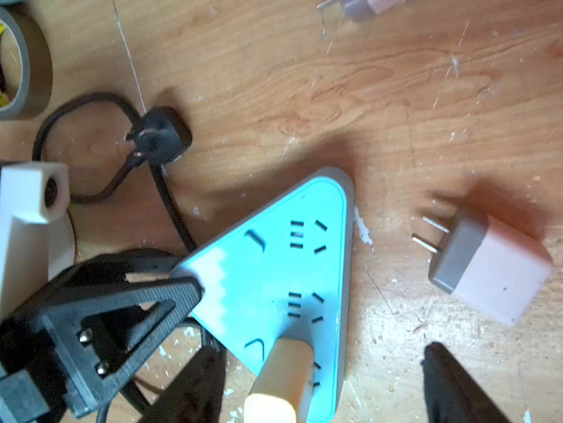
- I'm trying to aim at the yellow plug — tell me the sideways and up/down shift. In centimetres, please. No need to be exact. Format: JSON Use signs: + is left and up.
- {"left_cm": 2, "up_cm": -8}
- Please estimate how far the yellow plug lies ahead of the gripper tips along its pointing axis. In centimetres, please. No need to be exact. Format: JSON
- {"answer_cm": 3}
